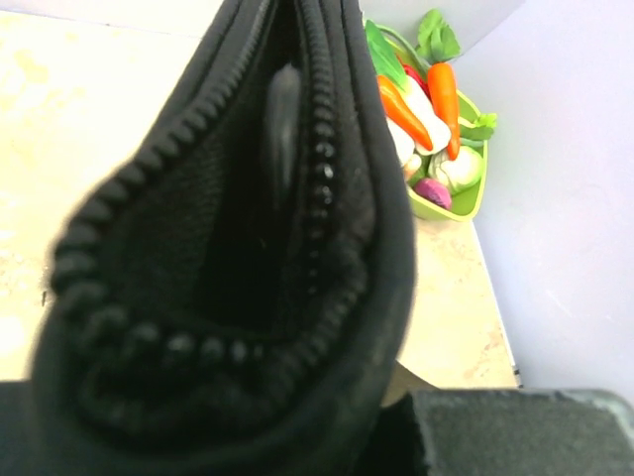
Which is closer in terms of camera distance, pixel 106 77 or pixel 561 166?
pixel 106 77

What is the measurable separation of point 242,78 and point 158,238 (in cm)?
3.7

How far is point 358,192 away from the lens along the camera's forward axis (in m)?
0.071

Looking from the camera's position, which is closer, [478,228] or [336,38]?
[336,38]

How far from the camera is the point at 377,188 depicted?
7.1 cm

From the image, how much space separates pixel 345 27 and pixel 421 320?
635 millimetres

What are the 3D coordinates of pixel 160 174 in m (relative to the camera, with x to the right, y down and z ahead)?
(-0.027, -0.011, 0.065)

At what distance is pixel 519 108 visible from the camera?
73.9 centimetres

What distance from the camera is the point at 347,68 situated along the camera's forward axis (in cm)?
8.1

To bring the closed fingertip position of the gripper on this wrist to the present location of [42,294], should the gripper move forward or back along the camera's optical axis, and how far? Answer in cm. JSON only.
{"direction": "forward", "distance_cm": 27.3}

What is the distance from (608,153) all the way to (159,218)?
2.482 ft

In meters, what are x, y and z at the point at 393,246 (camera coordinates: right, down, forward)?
(0.012, 0.001, 0.067)

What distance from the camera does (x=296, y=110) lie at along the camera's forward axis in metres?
0.081

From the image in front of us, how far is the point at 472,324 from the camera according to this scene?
727 mm

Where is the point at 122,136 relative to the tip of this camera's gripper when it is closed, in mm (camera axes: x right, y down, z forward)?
(-257, -162, 356)

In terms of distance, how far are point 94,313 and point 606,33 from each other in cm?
81.1

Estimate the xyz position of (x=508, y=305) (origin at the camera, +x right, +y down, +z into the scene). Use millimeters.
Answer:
(386, 135, 800)

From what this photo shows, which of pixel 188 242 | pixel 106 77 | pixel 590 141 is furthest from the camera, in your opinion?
pixel 590 141

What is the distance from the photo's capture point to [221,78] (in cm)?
7.5

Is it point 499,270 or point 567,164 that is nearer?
point 567,164

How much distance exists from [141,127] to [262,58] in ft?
1.668

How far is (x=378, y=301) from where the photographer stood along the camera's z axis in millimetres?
63

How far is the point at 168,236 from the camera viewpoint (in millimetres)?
67

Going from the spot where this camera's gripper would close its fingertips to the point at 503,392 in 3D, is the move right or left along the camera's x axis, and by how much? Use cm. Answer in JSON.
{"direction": "right", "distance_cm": 2.4}

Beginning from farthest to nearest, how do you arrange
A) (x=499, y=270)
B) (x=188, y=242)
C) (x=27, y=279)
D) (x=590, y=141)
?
(x=499, y=270)
(x=590, y=141)
(x=27, y=279)
(x=188, y=242)

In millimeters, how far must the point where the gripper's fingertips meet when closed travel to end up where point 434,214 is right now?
567

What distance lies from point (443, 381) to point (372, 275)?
0.669 m
